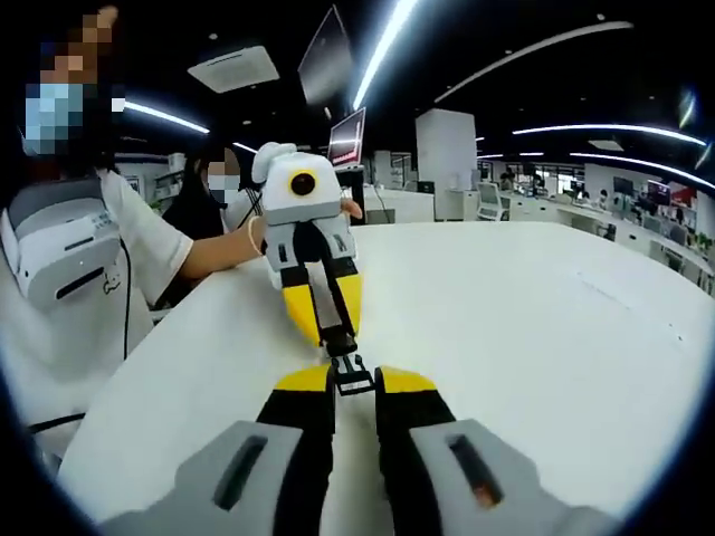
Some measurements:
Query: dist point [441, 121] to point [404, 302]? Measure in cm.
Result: About 539.5 cm, straight-line.
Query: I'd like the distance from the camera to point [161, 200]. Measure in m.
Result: 4.506 m from the camera.
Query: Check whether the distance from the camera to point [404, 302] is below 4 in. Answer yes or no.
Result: no
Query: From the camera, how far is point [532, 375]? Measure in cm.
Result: Estimated at 12.2 cm.
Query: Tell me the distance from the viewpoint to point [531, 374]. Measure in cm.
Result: Maybe 12.3 cm.
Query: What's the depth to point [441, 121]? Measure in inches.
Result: Point [441, 121] sits about 164.1 in away.
